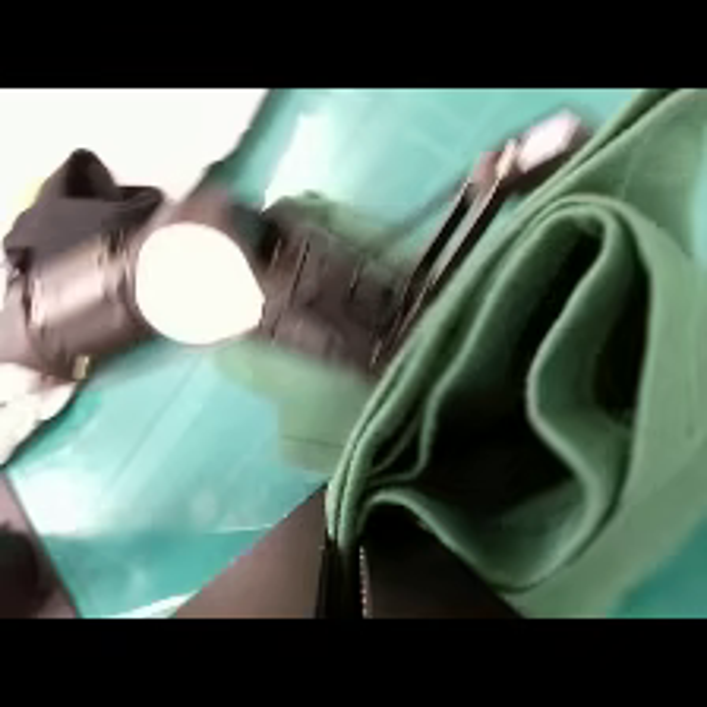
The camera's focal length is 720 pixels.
### What depth does the camera see the spot at pixel (459, 566) at? Report lengths in cm. Roughly is fine. Answer in JSON.
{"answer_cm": 12}

### depth from camera for the spot at pixel (459, 585)
Report lengths in cm. Roughly is fine. Answer in JSON.
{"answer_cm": 11}

